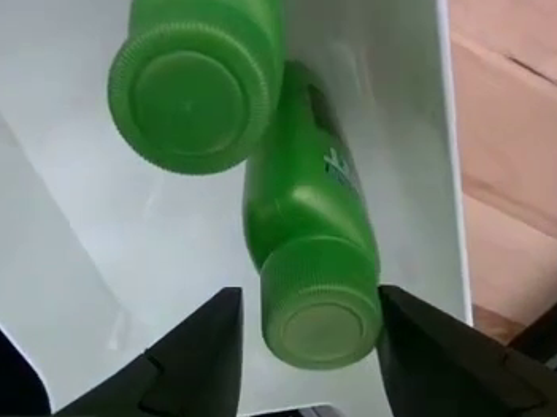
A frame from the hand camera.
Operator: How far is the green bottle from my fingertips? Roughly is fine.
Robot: 22 millimetres.
